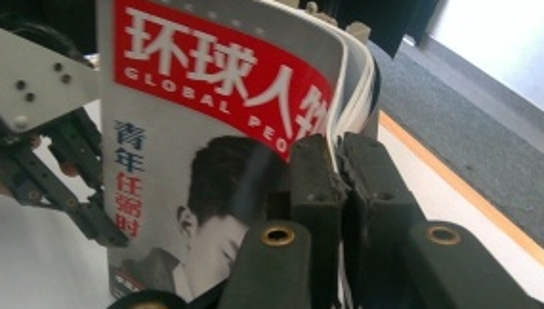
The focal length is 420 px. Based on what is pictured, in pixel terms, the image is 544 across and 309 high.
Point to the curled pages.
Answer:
[352,79]

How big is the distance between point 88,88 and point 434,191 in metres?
0.380

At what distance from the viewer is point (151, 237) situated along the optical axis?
0.821 ft

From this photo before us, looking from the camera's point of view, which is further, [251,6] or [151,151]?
[151,151]

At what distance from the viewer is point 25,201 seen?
25.8cm

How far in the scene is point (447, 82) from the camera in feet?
6.031

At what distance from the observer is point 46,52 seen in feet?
0.750

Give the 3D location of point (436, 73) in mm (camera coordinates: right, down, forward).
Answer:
(770, -380, 1888)

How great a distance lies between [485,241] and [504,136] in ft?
4.567

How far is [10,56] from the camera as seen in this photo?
0.713 ft

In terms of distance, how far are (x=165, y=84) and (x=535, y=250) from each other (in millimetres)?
454

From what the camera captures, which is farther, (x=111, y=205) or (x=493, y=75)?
(x=493, y=75)

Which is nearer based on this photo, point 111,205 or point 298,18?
point 298,18

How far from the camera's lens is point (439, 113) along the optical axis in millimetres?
1668

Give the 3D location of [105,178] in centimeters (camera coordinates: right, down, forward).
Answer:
(-9.4, 1.3, 24.1)

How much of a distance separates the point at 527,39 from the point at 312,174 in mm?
1858

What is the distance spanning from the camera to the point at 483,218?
0.452 meters

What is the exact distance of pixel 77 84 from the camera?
0.244m
